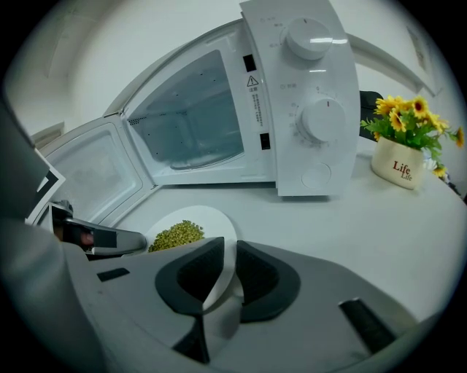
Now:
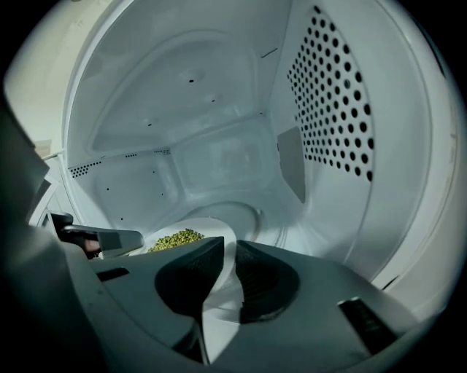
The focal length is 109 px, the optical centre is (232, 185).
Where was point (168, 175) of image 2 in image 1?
[185, 130]
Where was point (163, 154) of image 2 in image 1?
[181, 115]
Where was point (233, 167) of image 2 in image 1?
[229, 122]
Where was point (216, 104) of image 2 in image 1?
[216, 82]
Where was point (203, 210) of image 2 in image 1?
[209, 149]
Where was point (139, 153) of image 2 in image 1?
[167, 113]
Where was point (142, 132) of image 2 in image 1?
[172, 100]
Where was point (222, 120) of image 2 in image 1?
[221, 91]
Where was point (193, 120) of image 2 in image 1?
[202, 91]
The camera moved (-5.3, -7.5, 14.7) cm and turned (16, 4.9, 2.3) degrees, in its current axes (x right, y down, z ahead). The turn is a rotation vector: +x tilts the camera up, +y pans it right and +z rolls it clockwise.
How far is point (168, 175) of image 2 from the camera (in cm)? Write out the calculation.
Match in image 1: (185, 130)
Lens distortion: too large to triangulate
Depth by eye ≈ 29.3 cm
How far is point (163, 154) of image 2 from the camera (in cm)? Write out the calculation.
Match in image 1: (181, 115)
Lens distortion: too large to triangulate
Depth by eye ≈ 27.5 cm
